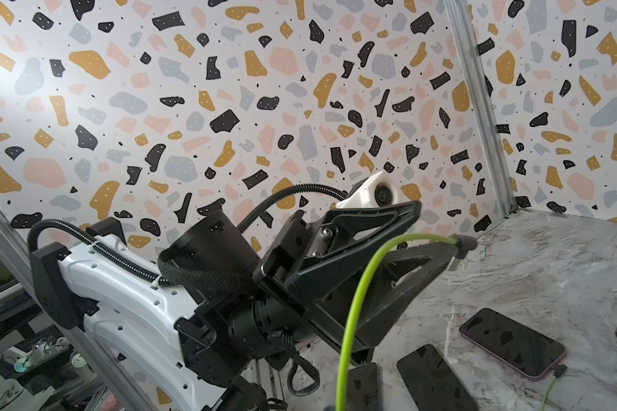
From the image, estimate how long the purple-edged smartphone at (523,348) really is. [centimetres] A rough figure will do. That's around 14 centimetres.
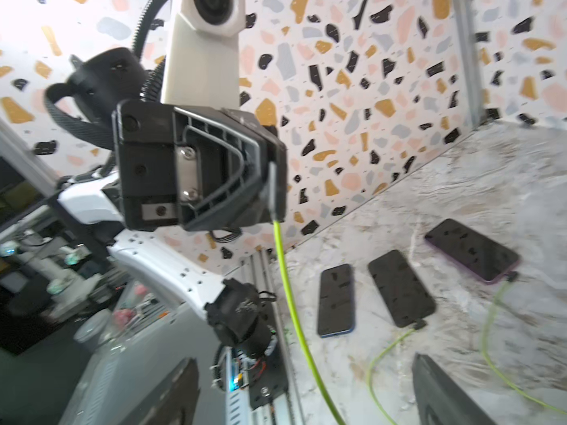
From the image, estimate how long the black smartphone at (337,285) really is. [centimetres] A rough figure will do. That's around 14 centimetres.
